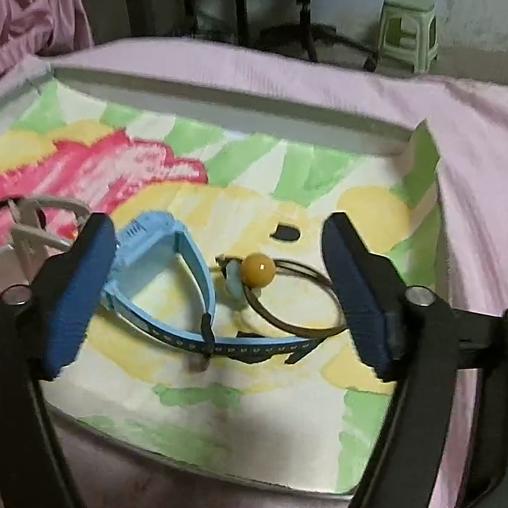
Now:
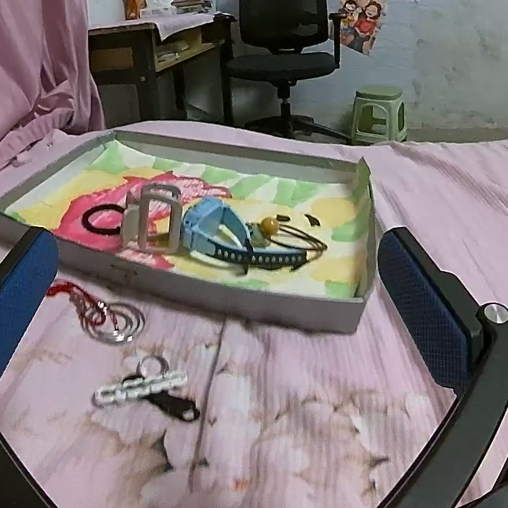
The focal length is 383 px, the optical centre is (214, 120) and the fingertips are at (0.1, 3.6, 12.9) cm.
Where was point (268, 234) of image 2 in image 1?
[253, 288]
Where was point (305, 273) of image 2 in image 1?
[313, 368]
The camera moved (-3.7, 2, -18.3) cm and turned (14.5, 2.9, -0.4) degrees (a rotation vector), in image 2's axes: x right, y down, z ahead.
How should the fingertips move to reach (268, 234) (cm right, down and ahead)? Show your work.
Match in image 1: (253, 288)
Lens distortion: noticeable, but triangulation still works here
With the camera's turn undone = (253, 288) rotated by (-14.5, -2.9, 0.4) degrees = (236, 420)
Disparity in y = 420 − 234 = 186 px
Pixels from centre = 420 − 120 = 300 px
Depth = (focal length × move down − pixels from centre × move ahead) ÷ disparity = (383 × 2 − 300 × (-18.3)) ÷ 186 = (766 − (-5490)) ÷ 186 = 6256 ÷ 186 = 33.6 cm
Right of the camera ≈ 4.9 cm
Down from the camera ≈ 10.4 cm
Offset = (right, down, depth) − fingertips = (4.9, 10.4, 33.6) − (0.1, 3.6, 12.9) = (4.8, 6.8, 20.7) cm
Between the fingers? no
